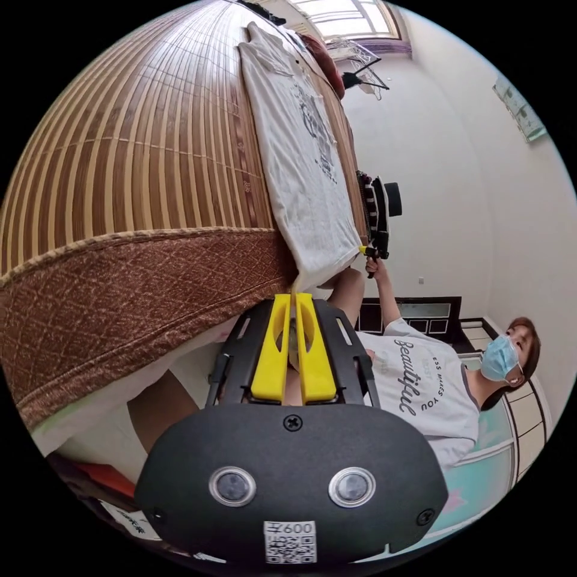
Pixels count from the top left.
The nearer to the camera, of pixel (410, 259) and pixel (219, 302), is pixel (219, 302).
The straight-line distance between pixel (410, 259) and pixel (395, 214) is 96 cm.
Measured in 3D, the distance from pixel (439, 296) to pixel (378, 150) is 293 cm.
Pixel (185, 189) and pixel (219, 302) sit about 10 cm from each other.
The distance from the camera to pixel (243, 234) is 16 cm.
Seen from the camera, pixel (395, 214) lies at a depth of 211 cm.
